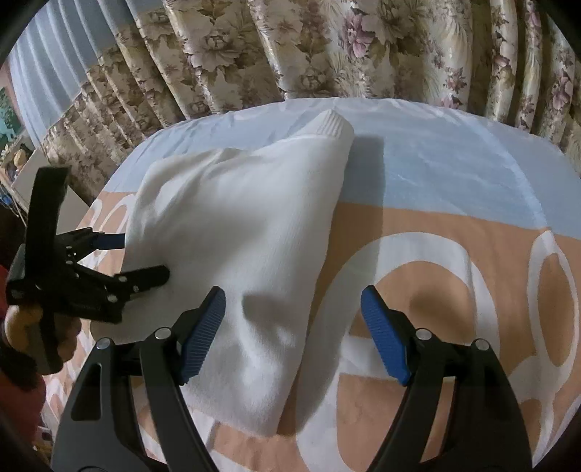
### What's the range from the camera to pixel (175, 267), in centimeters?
Around 17.6 cm

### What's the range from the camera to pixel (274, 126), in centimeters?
Around 32.7 cm

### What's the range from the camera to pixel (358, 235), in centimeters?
Around 18.5 cm

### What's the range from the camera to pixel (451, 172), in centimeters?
Around 19.5 cm

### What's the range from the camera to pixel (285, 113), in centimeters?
Around 34.5 cm

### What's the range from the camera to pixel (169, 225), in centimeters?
Around 18.6 cm

